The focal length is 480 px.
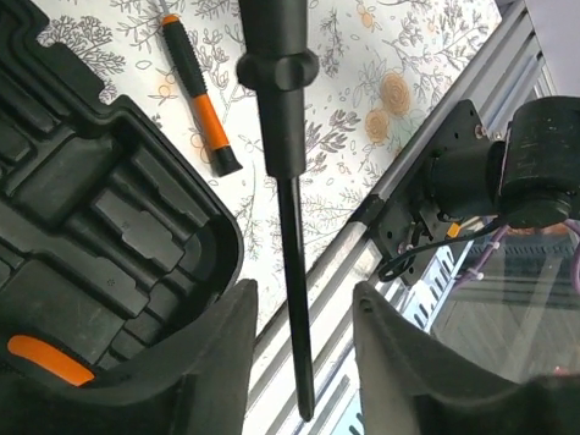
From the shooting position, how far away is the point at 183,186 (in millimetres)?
250

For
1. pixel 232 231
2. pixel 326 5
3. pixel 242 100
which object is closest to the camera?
pixel 232 231

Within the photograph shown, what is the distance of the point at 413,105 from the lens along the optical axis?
425 mm

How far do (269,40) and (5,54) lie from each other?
0.167 metres

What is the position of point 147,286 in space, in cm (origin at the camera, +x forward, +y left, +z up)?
(24.2, 7.2, -3.5)

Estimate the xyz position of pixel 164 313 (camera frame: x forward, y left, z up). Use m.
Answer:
(0.259, 0.068, -0.052)

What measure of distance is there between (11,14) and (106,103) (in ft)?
0.163

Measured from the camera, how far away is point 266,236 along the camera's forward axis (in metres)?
0.316

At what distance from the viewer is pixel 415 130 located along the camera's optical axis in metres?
0.426

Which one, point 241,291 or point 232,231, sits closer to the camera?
point 241,291

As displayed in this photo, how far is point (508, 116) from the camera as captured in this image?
53.4cm

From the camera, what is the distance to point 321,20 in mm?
360

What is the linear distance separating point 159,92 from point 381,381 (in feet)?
0.764

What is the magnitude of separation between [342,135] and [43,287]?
0.233 metres

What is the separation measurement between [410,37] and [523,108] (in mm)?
133

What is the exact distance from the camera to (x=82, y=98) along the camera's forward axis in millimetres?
216

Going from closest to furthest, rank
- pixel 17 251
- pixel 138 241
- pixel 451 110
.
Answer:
pixel 17 251, pixel 138 241, pixel 451 110

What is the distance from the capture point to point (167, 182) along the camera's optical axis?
0.247 m

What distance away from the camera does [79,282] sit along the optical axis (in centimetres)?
22.2

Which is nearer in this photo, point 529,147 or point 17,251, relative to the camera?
point 17,251

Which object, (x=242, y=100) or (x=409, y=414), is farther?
(x=242, y=100)

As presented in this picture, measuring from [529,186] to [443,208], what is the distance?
0.299 ft

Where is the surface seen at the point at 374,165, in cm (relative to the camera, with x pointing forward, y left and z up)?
(38.7, -6.9, 4.2)
